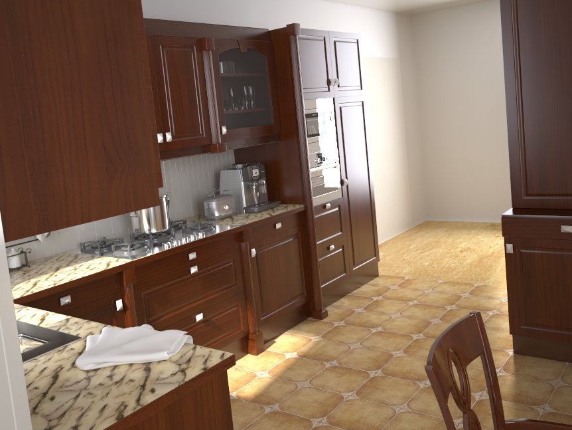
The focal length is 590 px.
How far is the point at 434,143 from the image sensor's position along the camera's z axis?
23.0 feet

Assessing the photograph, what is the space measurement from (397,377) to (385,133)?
3619 millimetres

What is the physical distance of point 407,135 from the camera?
6807 mm

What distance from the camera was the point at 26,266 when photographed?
2907 mm

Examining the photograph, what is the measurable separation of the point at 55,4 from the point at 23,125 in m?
0.27

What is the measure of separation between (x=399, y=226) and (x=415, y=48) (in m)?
2.14

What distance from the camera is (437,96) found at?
687 centimetres

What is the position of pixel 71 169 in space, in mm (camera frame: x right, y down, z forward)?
(-453, -96, 1221)

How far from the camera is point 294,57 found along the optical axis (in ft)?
12.7

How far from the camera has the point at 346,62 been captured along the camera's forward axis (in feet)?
14.8

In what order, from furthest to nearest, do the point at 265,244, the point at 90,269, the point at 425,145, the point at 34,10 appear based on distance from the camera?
the point at 425,145 > the point at 265,244 > the point at 90,269 > the point at 34,10

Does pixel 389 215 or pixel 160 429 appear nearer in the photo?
pixel 160 429

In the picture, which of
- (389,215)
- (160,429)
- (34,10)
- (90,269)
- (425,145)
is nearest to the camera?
(34,10)

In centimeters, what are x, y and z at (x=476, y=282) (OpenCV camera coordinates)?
(149, 52, 470)

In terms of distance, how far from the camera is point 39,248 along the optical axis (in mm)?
3114

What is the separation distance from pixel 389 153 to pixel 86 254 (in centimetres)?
407

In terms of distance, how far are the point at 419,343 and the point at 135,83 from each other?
276 centimetres

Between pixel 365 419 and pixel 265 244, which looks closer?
pixel 365 419

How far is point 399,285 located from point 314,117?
154 cm

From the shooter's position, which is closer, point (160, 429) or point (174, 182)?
point (160, 429)

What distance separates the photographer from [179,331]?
1.77 m

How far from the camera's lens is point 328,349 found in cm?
364

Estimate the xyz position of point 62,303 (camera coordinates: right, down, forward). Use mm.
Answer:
(-984, 387, 2574)
